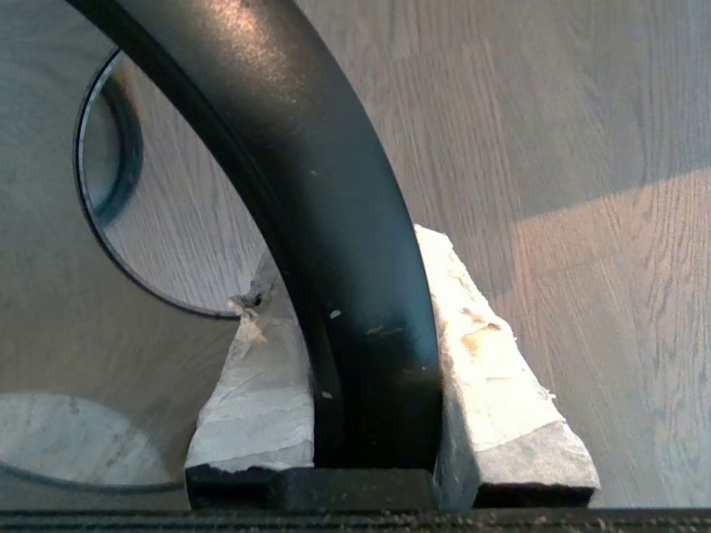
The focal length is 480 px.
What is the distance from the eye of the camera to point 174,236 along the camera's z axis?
0.571 meters

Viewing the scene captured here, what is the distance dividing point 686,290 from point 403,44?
548 millimetres

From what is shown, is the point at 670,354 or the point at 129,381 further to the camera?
the point at 670,354

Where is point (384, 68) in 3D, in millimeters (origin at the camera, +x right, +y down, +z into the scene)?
(36, -251, 612)

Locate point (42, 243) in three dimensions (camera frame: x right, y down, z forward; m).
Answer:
(-0.366, -0.027, 0.534)

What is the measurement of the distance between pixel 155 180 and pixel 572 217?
547 millimetres

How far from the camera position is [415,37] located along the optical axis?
614 millimetres

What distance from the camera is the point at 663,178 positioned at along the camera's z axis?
0.713 metres

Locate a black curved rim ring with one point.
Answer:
[304, 149]

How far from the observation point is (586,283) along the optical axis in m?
0.688

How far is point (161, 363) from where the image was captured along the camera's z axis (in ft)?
1.920

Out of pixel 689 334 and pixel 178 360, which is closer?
pixel 178 360

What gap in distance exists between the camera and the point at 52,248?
0.537 metres

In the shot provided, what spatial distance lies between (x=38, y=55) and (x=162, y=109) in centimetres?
13.7

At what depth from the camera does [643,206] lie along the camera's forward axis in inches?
27.87

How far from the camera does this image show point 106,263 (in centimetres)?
55.6

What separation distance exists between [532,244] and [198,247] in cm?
43.9
